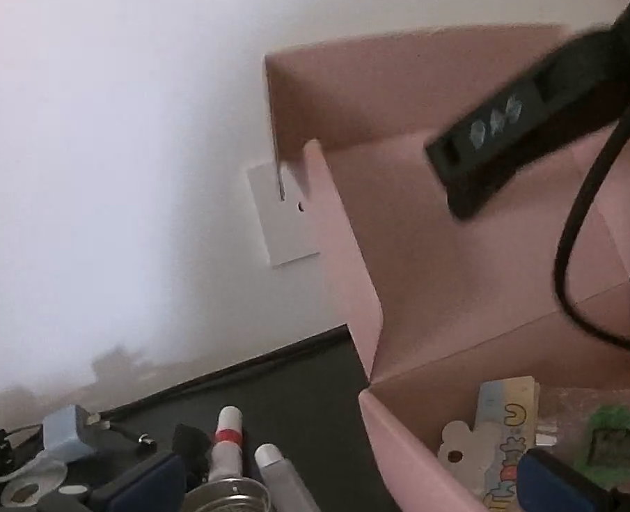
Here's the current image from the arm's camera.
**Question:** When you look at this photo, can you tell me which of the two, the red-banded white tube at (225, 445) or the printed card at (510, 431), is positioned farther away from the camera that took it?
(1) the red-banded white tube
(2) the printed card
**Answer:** 1

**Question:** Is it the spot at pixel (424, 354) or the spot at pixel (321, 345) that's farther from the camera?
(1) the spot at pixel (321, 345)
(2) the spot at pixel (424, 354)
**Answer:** 1

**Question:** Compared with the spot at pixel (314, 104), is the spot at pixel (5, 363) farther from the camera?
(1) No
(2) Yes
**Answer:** 2

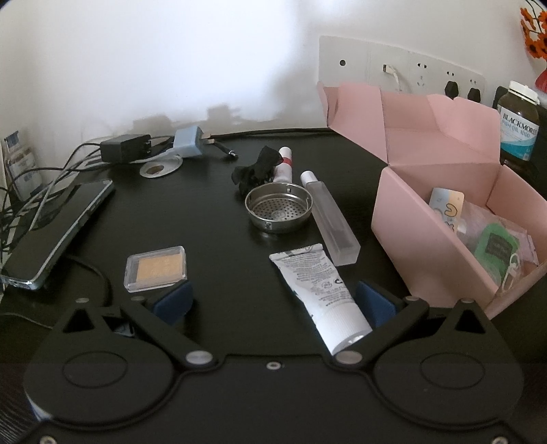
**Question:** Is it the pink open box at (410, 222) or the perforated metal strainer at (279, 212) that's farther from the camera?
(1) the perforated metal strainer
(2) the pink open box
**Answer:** 1

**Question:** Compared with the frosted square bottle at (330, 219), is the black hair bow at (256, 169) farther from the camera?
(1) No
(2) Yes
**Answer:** 2

